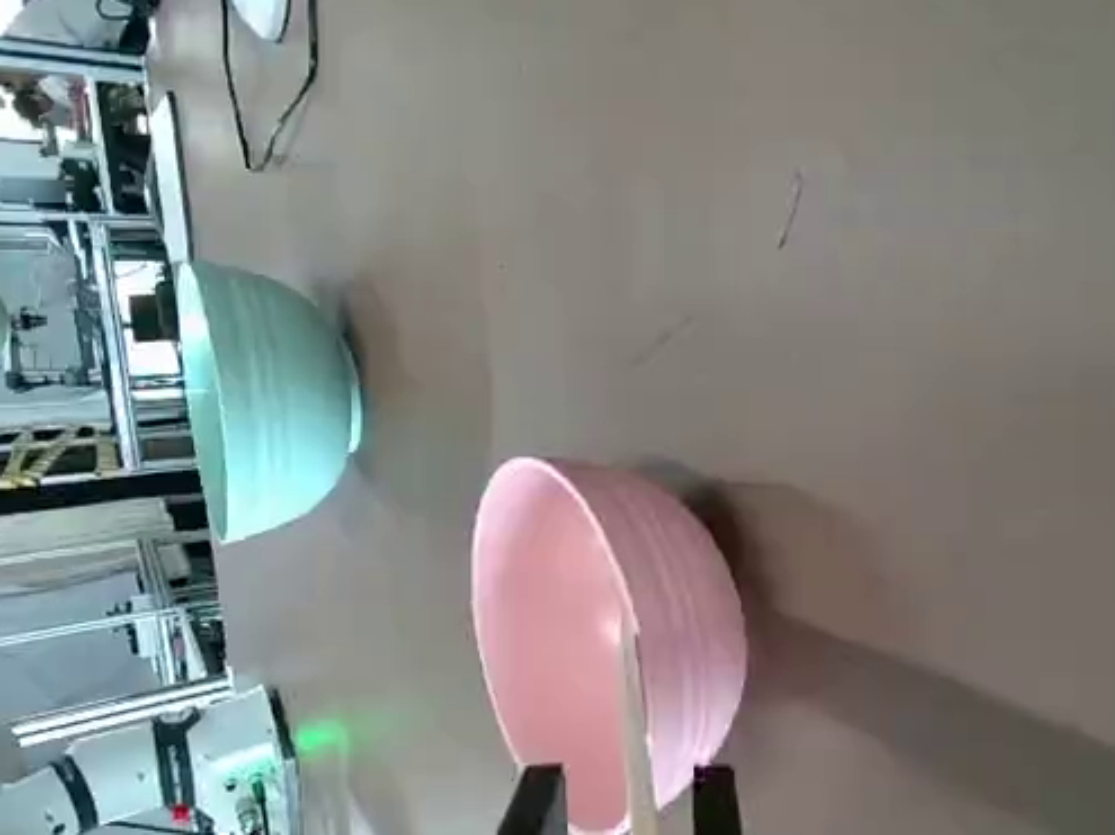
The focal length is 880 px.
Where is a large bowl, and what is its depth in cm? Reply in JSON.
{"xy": [273, 390], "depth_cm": 54.9}
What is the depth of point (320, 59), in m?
0.606
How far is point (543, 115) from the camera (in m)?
0.347
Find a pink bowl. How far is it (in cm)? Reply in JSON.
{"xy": [557, 577], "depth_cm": 31.9}
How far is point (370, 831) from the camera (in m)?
0.817
